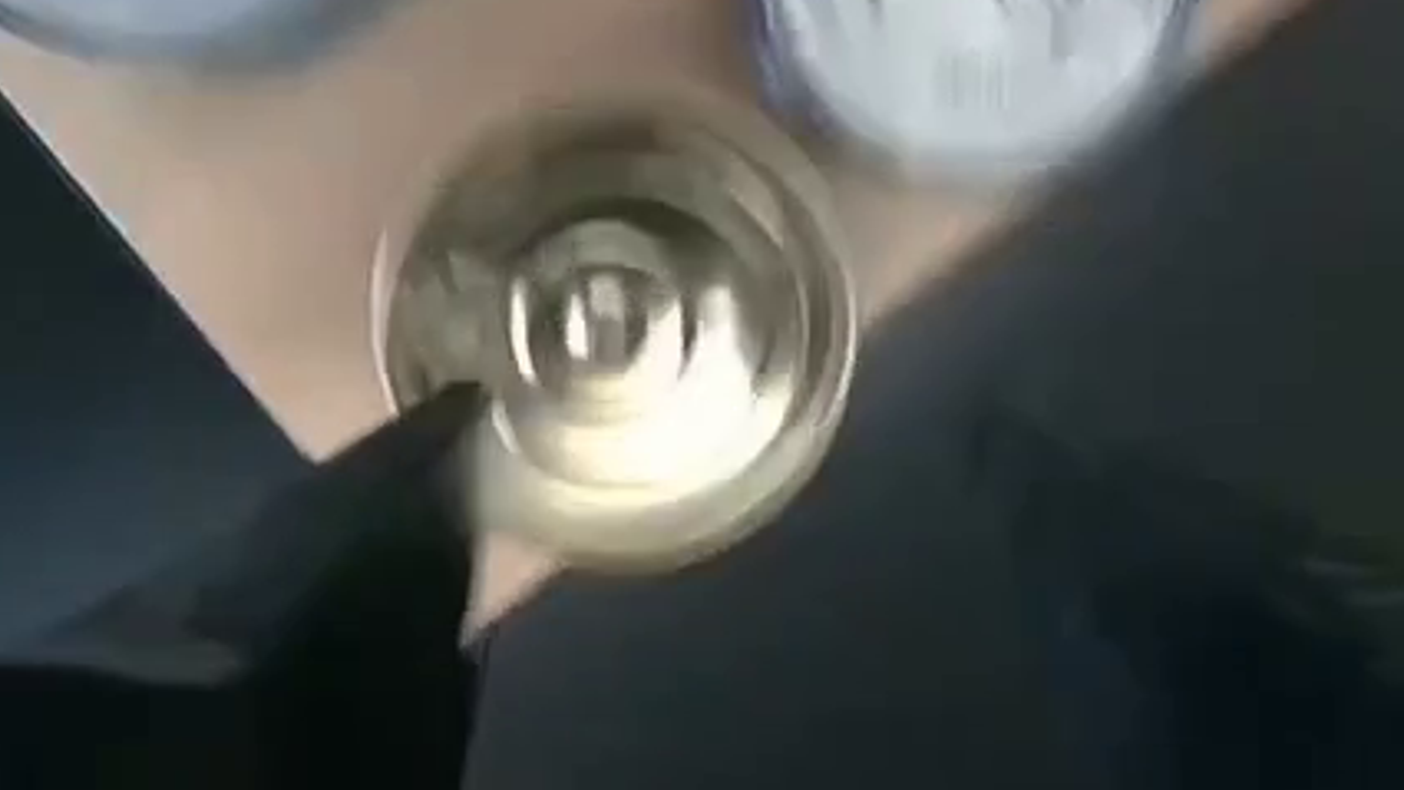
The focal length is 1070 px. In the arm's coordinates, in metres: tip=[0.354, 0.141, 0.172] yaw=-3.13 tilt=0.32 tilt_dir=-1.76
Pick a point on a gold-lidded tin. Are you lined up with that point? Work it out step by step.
Gold-lidded tin: pixel (622, 325)
Where the gripper would land: (663, 332)
Error right in the image ≈ -0.007 m
Error up in the image ≈ 0.001 m
Image right, in the arm's axes = (cos(yaw), sin(yaw)) = (cos(-3.13), sin(-3.13)) = (-1.000, -0.012)
Image up, in the arm's axes = (-sin(yaw), cos(yaw)) = (0.012, -1.000)
Move = error right × image right + error up × image up = -0.007 × (-1.000, -0.012) + 0.001 × (0.012, -1.000) = (0.007, -0.001) m
Target = tip + move = (0.354, 0.141) + (0.007, -0.001) = (0.361, 0.140) m
Distance to move = √(0.007² + (-0.001)²) = 0.007 m
Lined up (within 0.02 m)? 0.007 < 0.02, so yes
